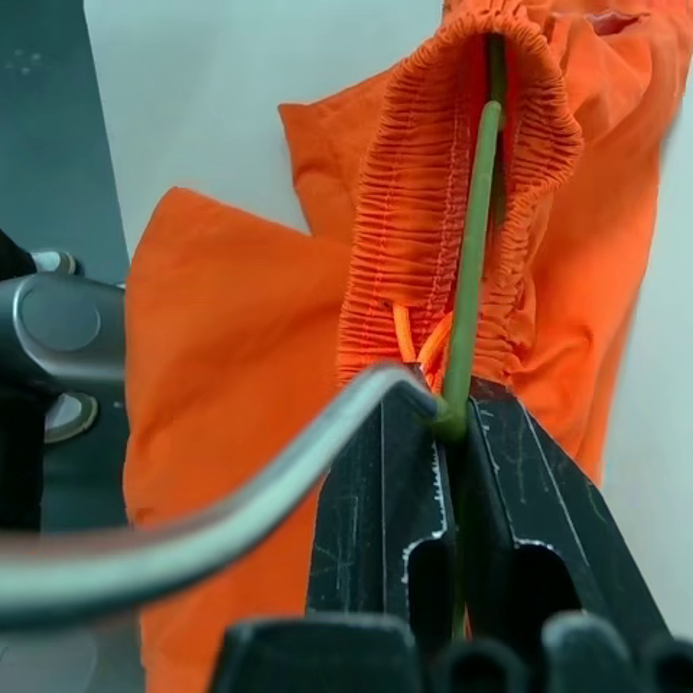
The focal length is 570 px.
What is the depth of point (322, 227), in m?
0.301
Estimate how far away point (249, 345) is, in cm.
27.8
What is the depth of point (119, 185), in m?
0.318
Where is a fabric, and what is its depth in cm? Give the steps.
Location: (253, 316)
Endpoints: (133, 262), (646, 262)
Apparent size = 646 - 133 = 513 px
True size: about 25.8 cm
Depth = focal length * true size / apparent size = 570 * 25.8 / 513 = 28.7 cm
